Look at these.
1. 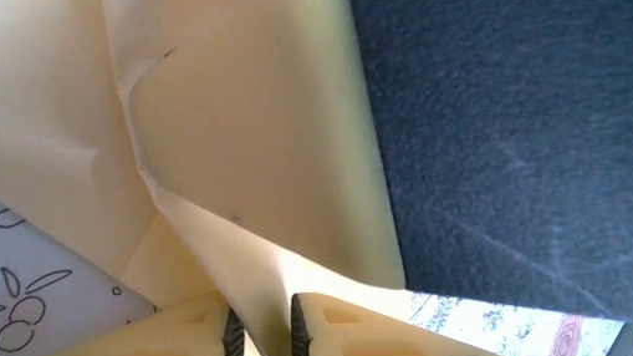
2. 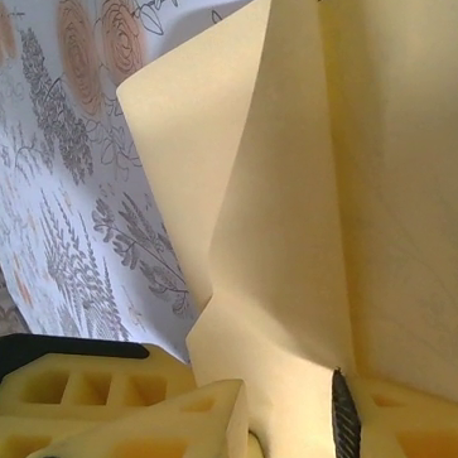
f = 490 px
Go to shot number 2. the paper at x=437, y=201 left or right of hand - Right.
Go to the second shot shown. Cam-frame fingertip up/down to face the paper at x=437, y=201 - Up.
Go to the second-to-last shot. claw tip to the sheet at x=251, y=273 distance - 0.01 m.
